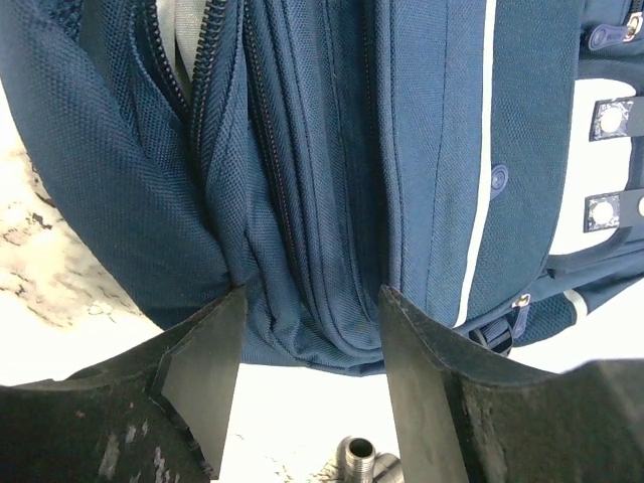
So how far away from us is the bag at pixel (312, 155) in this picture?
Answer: about 129 millimetres
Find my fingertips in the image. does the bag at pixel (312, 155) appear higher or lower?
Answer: higher
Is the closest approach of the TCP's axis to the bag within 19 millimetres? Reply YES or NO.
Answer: NO
